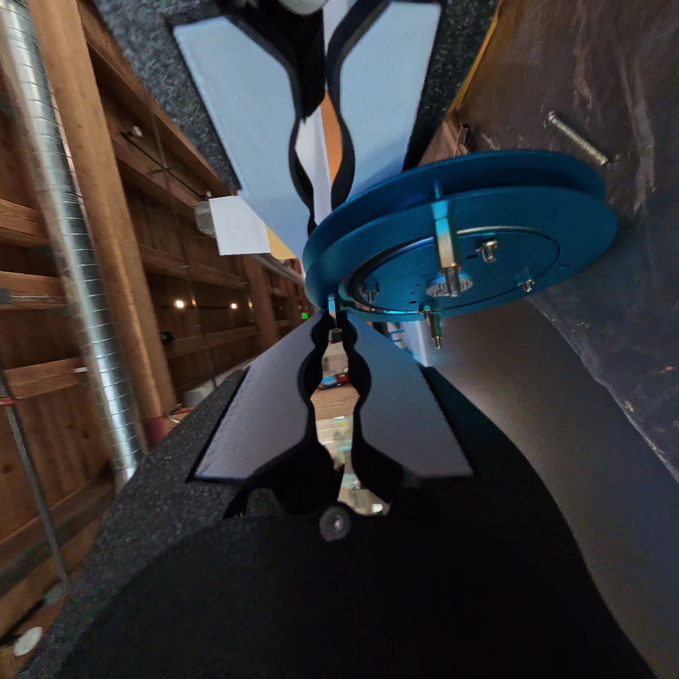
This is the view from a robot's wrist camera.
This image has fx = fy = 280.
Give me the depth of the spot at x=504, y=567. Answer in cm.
About 4.6 cm
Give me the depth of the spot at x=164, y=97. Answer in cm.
About 7.6 cm
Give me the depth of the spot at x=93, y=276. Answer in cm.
About 231.0 cm
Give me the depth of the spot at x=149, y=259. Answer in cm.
About 360.6 cm
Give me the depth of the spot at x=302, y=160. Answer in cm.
About 78.0 cm
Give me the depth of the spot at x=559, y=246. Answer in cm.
About 10.1 cm
